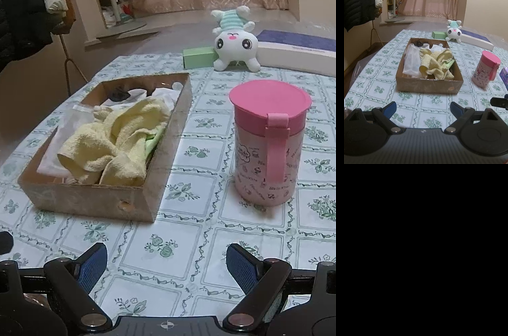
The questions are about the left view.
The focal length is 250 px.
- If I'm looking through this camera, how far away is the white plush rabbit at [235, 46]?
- About 592 mm.
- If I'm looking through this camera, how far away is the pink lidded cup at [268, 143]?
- About 234 mm.
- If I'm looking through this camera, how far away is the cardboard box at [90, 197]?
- About 310 mm.
